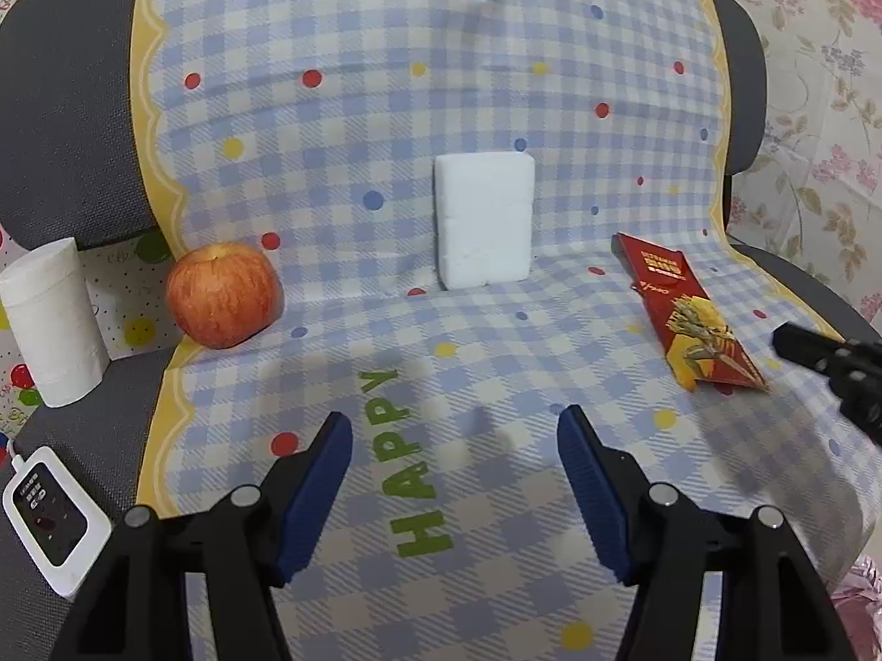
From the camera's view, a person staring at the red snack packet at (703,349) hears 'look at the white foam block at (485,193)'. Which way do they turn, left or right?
Left.

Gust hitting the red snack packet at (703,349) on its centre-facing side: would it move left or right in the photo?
Right.

